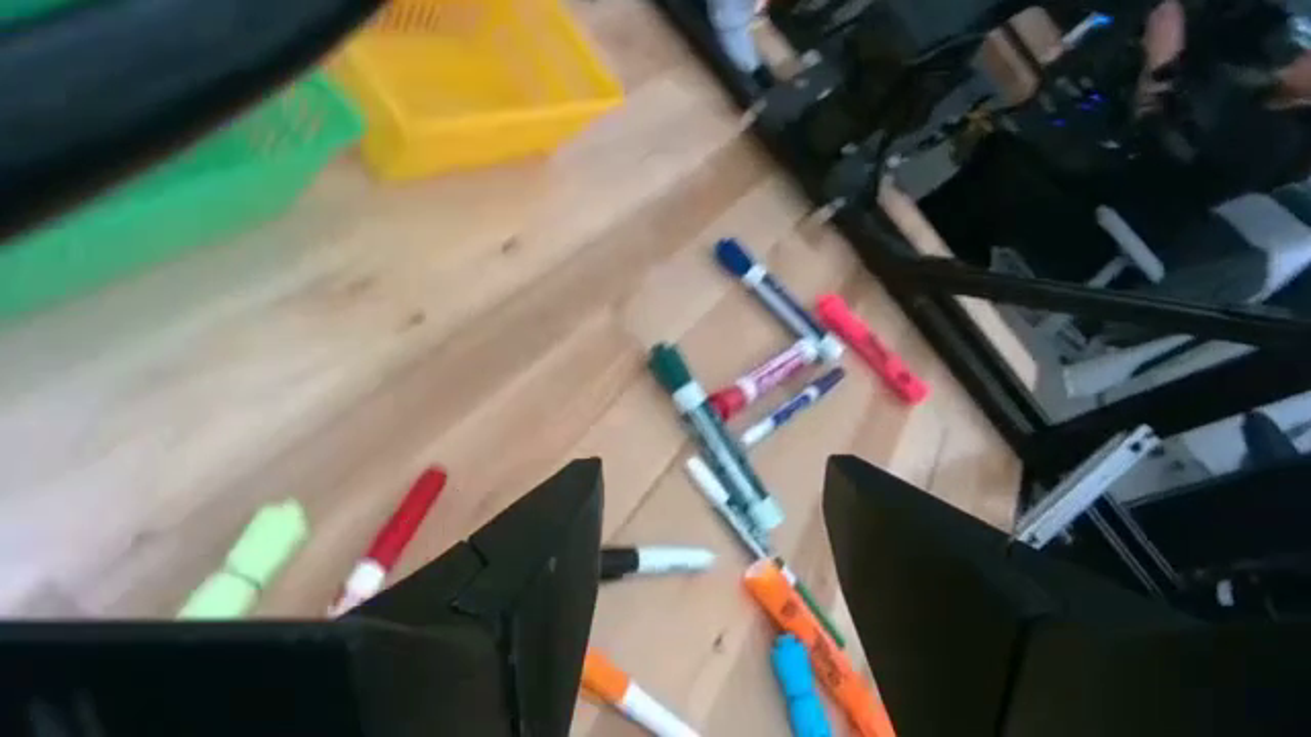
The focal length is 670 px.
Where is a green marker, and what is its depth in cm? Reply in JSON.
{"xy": [666, 365], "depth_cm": 37.9}
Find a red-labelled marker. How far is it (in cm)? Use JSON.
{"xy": [834, 314], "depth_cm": 51.7}
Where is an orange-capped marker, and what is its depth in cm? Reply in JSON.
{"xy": [771, 590], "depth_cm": 35.1}
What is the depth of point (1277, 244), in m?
1.770
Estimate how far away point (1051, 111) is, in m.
1.983
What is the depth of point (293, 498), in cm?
24.5
